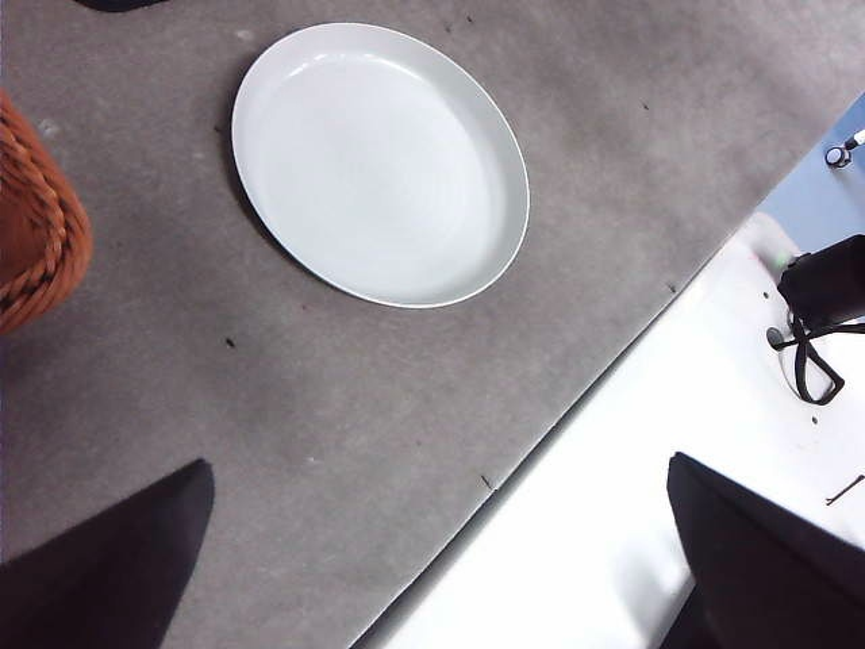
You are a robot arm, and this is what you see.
For the light grey plate, the width is 18.7 cm.
The estimated depth of the light grey plate from the camera is 37.8 cm.
